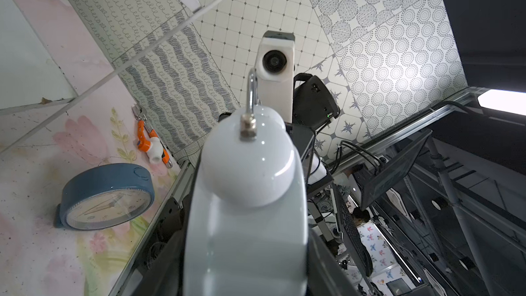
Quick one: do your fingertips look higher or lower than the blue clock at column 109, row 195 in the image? lower
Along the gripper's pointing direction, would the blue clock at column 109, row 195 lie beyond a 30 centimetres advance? no
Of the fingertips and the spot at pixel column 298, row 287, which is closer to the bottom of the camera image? the spot at pixel column 298, row 287
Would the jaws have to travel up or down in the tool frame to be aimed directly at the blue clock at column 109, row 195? down
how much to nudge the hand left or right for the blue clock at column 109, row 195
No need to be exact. 18 centimetres to the left
